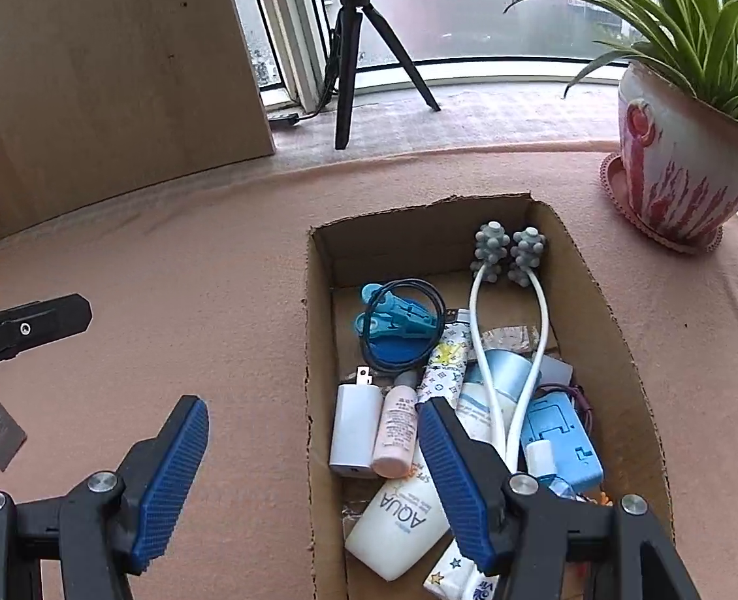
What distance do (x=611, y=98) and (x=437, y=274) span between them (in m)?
0.45

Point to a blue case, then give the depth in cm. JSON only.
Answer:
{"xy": [560, 433], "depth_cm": 18.6}

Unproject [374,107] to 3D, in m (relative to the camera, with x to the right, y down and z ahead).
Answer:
(0.013, -0.246, 0.474)

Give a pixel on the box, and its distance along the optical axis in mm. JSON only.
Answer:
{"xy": [629, 368], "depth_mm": 173}

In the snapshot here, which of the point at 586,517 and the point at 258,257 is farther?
the point at 258,257

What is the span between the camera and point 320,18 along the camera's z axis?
41.4 centimetres

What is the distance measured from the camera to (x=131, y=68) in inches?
12.98

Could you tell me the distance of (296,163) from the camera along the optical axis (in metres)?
0.41

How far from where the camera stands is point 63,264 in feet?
1.21

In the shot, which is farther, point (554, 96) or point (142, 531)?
point (554, 96)

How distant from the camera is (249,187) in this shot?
0.39m

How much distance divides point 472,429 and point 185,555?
18.3 cm

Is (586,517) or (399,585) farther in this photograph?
(399,585)

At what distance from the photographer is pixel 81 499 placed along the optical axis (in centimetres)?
5.8

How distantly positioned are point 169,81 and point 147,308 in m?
0.25

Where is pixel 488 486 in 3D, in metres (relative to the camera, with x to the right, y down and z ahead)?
(0.027, 0.040, 0.078)

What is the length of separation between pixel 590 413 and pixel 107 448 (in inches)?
12.59

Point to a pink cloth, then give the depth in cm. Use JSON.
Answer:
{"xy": [192, 263], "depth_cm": 33.5}

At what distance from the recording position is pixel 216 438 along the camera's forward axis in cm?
23.6

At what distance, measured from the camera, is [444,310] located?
24.2cm
